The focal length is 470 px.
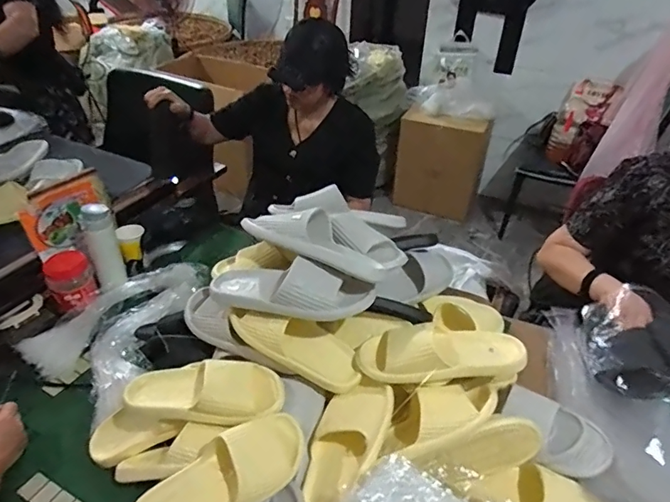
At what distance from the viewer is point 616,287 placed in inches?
36.92

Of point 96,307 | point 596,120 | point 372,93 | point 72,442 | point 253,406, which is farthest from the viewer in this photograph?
point 372,93

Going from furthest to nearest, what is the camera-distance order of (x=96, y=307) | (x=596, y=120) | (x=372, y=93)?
(x=372, y=93) → (x=596, y=120) → (x=96, y=307)

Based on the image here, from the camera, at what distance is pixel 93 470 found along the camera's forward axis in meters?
0.760

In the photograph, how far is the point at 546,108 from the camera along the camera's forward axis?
7.187 ft

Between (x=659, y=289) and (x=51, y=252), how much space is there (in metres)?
1.301

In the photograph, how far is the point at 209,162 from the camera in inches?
59.24

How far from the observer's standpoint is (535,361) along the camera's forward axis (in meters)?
0.986

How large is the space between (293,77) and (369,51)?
1279 mm

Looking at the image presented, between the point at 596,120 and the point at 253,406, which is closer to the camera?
the point at 253,406

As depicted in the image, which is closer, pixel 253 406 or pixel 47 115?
pixel 253 406

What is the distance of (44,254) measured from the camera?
3.395 feet

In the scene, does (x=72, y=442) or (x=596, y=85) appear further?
(x=596, y=85)

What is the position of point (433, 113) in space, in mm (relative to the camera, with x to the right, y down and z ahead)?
(470, -655, 2255)

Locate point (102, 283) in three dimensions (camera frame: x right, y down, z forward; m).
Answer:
(-0.511, 0.071, 1.042)

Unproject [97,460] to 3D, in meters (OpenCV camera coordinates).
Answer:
(-0.379, 0.334, 0.756)

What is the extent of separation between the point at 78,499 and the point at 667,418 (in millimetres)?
933

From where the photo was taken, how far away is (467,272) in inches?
54.26

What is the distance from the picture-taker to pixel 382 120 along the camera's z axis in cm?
239.2

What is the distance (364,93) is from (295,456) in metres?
1.941

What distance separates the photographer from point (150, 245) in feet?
3.855

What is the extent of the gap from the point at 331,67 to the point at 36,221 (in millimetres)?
803

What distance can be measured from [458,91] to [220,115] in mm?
1206
